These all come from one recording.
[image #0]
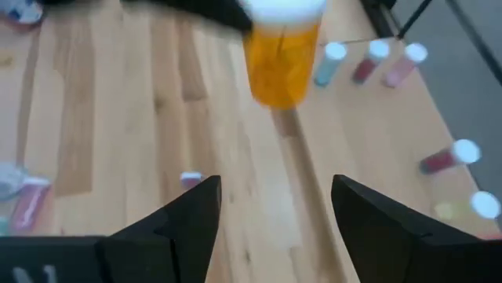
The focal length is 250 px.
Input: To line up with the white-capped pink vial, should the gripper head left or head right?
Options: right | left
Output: right
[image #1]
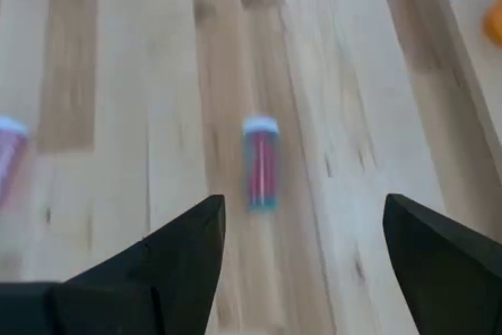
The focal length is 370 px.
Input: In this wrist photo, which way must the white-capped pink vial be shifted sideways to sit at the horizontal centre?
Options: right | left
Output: right
